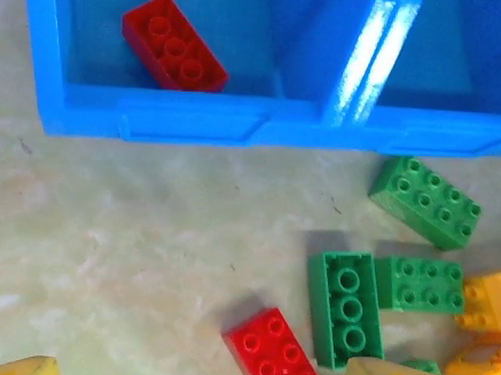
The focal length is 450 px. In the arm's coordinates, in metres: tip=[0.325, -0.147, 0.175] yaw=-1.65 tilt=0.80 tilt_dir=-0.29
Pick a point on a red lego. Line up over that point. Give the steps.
Red lego: at (177, 56)
Going straight down, the gripper lands at: (138, 340)
Offset right in the picture ≈ 0.012 m
Offset up in the picture ≈ 0.157 m
Picture right, in the arm's axes = (cos(yaw), sin(yaw)) = (cos(-1.65), sin(-1.65)) = (-0.079, -0.997)
Picture up, in the arm's axes = (-sin(yaw), cos(yaw)) = (0.997, -0.079)
Move = offset right * picture right + offset up * picture up = 0.012 * (-0.079, -0.997) + 0.157 * (0.997, -0.079) = (0.156, -0.024) m
New position = tip + move = (0.325, -0.147) + (0.156, -0.024) = (0.481, -0.171) m
Length of the move = sqrt(0.156^2 + (-0.024)^2) = 0.158 m
Lined up before the move (within 0.02 m)? 0.158 >= 0.02, so no
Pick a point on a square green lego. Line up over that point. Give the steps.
Square green lego: at (342, 286)
Going straight down, the gripper lands at: (138, 340)
Offset right in the picture ≈ 0.110 m
Offset up in the picture ≈ 0.031 m
Picture right, in the arm's axes = (cos(yaw), sin(yaw)) = (cos(-1.65), sin(-1.65)) = (-0.079, -0.997)
Picture up, in the arm's axes = (-sin(yaw), cos(yaw)) = (0.997, -0.079)
Move = offset right * picture right + offset up * picture up = 0.110 * (-0.079, -0.997) + 0.031 * (0.997, -0.079) = (0.022, -0.112) m
New position = tip + move = (0.325, -0.147) + (0.022, -0.112) = (0.347, -0.259) m
Length of the move = sqrt(0.022^2 + (-0.112)^2) = 0.114 m
Lined up before the move (within 0.02 m)? 0.114 >= 0.02, so no
